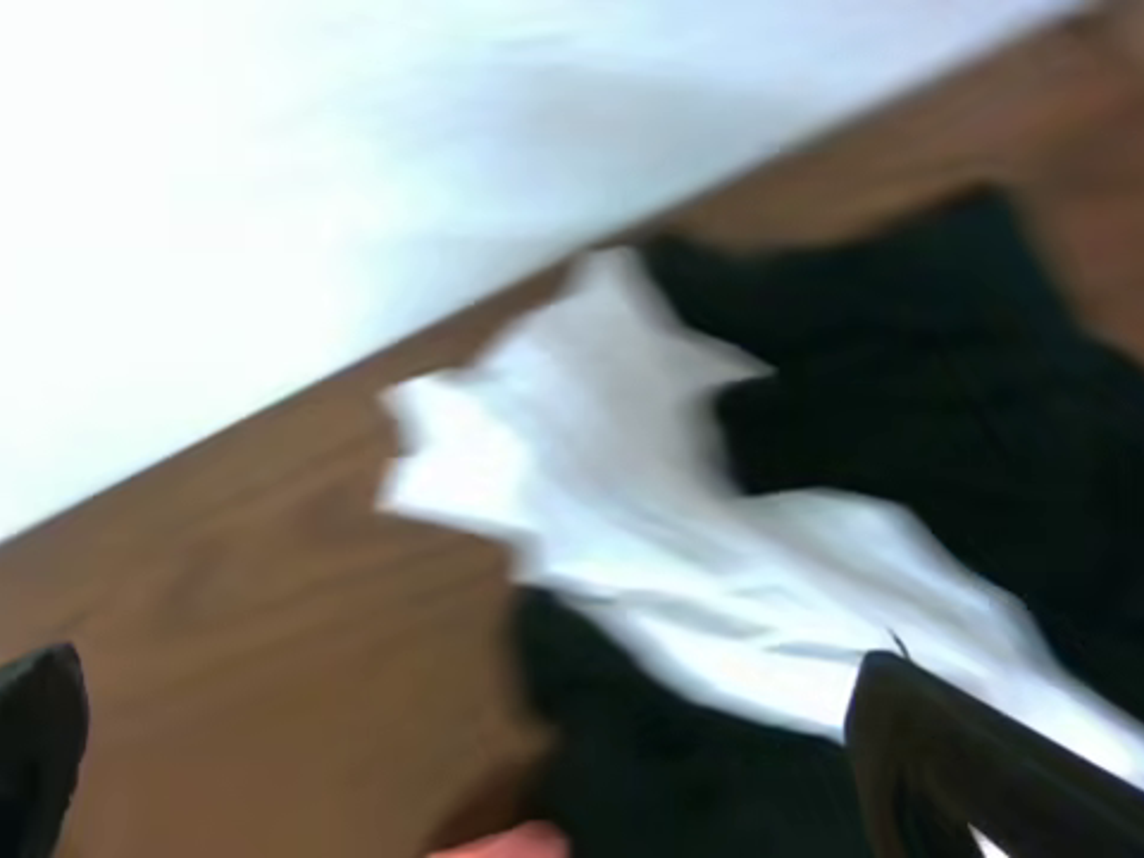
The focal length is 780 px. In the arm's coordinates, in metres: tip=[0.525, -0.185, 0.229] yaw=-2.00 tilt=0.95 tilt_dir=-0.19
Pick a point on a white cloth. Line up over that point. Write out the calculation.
White cloth: at (747, 592)
Spot straight below the gripper: (655, 794)
Offset right in the image ≈ 0.041 m
Offset up in the image ≈ 0.066 m
Image right, in the arm's axes = (cos(yaw), sin(yaw)) = (cos(-2.00), sin(-2.00)) = (-0.416, -0.909)
Image up, in the arm's axes = (-sin(yaw), cos(yaw)) = (0.909, -0.416)
Move = offset right × image right + offset up × image up = 0.041 × (-0.416, -0.909) + 0.066 × (0.909, -0.416) = (0.043, -0.065) m
New position = tip + move = (0.525, -0.185) + (0.043, -0.065) = (0.568, -0.250) m
Length of the move = √(0.043² + (-0.065)²) = 0.078 m
Lined up already (within 0.02 m)? 0.078 ≥ 0.02, so no
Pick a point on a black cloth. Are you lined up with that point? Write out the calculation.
Black cloth: at (947, 403)
Spot straight below the gripper: (655, 794)
Offset right in the image ≈ 0.133 m
Offset up in the image ≈ 0.147 m
Image right, in the arm's axes = (cos(yaw), sin(yaw)) = (cos(-2.00), sin(-2.00)) = (-0.416, -0.909)
Image up, in the arm's axes = (-sin(yaw), cos(yaw)) = (0.909, -0.416)
Move = offset right × image right + offset up × image up = 0.133 × (-0.416, -0.909) + 0.147 × (0.909, -0.416) = (0.078, -0.182) m
New position = tip + move = (0.525, -0.185) + (0.078, -0.182) = (0.603, -0.367) m
Length of the move = √(0.078² + (-0.182)²) = 0.198 m
Lined up (within 0.02 m)? 0.198 ≥ 0.02, so no
